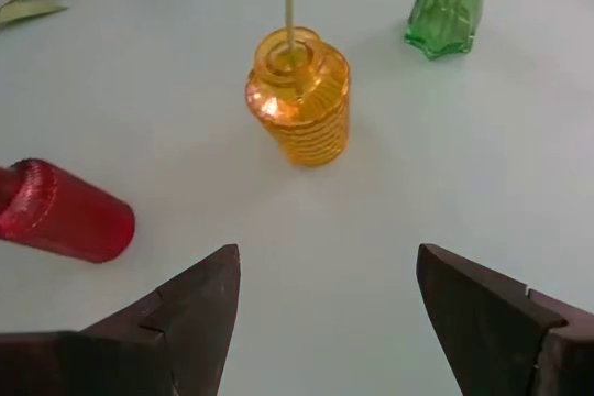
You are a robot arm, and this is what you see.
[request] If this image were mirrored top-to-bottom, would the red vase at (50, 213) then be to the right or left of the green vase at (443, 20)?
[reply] Left
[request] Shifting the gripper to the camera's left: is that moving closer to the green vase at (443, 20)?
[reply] No
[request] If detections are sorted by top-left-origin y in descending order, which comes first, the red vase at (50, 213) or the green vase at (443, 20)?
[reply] The red vase
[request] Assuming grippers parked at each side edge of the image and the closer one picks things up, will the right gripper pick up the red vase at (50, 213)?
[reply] No
